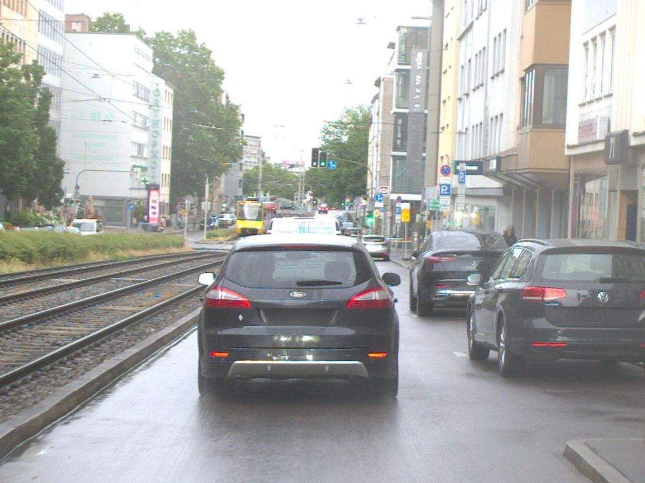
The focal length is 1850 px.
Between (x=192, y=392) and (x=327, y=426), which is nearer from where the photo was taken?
(x=327, y=426)

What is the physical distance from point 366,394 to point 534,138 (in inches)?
1655

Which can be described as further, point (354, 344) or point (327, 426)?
point (354, 344)

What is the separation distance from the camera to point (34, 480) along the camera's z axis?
35.9 ft

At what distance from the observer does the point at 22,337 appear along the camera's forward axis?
81.2ft

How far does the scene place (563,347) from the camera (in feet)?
61.4

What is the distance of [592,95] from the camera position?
4481 cm

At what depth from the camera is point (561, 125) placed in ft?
150

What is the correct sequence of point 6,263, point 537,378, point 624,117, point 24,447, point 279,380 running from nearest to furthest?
point 24,447 < point 279,380 < point 537,378 < point 624,117 < point 6,263

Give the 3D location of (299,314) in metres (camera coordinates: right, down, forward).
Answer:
(-0.19, 0.61, 15.43)

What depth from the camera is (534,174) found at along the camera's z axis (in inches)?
2095

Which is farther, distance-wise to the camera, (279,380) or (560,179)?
(560,179)

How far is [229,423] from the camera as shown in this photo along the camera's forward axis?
15248 mm

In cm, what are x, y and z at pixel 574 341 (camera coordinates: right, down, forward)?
(253, 100, 1872)

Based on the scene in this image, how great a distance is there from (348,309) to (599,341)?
4174mm

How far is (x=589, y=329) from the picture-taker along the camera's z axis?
18702 mm

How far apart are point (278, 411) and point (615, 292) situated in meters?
4.71

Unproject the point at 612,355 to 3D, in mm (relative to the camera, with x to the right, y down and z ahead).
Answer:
(2925, 1143, 18718)

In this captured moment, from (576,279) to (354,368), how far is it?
4080mm

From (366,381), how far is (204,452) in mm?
3537

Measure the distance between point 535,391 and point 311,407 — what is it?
12.8ft

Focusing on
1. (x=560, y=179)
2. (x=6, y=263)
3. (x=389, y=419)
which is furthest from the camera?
(x=560, y=179)

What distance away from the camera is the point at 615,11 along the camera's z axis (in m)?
42.1
